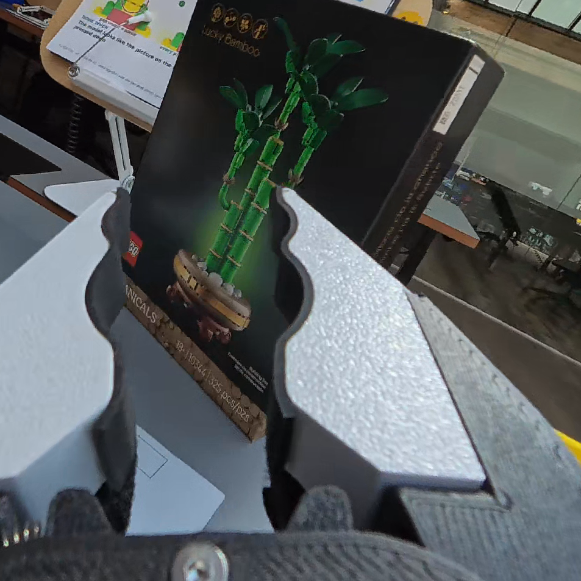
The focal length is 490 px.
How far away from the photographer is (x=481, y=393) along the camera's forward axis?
0.269 ft

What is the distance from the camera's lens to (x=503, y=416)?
79 mm

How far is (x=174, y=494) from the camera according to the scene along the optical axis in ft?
0.875

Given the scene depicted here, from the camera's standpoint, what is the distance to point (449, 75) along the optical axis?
0.788 ft

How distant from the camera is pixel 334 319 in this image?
0.091 m

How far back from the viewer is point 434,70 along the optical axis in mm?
243

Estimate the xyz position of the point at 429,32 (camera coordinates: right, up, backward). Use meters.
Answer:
(0.066, 0.128, -0.242)

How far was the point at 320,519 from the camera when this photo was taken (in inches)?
2.48

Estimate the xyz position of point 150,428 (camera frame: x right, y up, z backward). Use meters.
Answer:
(-0.086, -0.081, -0.296)

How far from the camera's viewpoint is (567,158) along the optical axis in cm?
378.4

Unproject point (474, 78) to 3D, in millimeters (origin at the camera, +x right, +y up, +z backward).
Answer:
(88, 107, -252)

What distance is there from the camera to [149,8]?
436 millimetres
